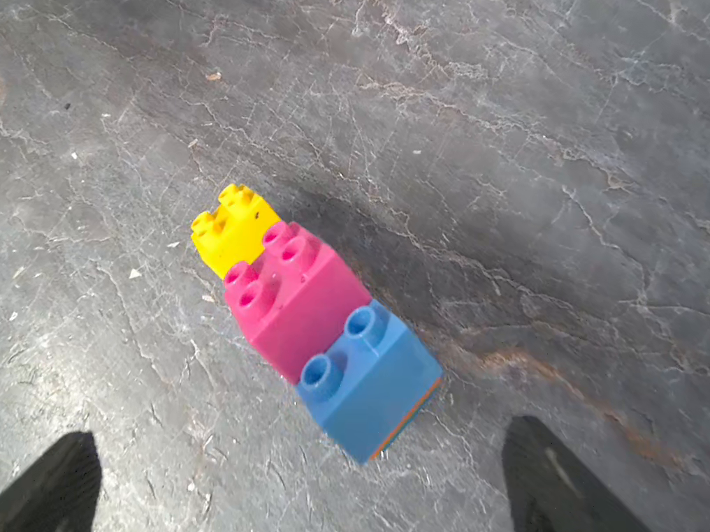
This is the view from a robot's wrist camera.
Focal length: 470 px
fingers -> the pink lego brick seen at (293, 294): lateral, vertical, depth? Move the gripper 0 millimeters to the right, 14 millimeters up and 35 millimeters forward.
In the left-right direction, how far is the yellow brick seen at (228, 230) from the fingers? Just about 25 millimeters to the left.
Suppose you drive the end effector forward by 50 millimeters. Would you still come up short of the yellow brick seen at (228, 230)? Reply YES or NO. YES
